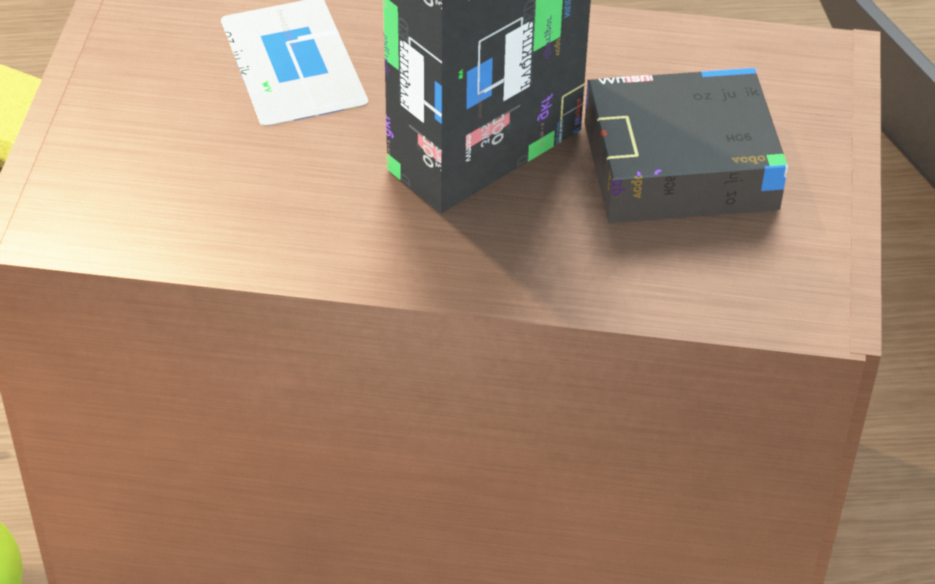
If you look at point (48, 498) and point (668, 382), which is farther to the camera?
point (48, 498)

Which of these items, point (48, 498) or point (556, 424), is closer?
point (556, 424)

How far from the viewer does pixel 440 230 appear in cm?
90.3

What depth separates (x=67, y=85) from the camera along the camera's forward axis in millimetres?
967

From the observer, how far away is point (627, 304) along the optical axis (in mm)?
873

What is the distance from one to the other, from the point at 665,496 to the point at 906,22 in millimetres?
677

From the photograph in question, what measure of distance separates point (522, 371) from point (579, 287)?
1.84 inches

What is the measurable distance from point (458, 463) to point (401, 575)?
4.06 inches

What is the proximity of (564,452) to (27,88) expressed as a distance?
608 mm

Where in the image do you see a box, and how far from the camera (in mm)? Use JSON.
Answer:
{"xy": [684, 145], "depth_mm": 901}

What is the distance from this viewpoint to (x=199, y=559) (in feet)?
3.396

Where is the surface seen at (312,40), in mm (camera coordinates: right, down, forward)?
(-78, -126, 992)

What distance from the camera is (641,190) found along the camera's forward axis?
0.893 meters

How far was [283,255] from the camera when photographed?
2.922ft

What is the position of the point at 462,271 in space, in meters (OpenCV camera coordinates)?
(-0.002, -0.009, 0.885)

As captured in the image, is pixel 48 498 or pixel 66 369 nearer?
pixel 66 369

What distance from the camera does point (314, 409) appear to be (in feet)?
3.051

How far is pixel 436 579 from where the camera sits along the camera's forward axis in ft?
3.341
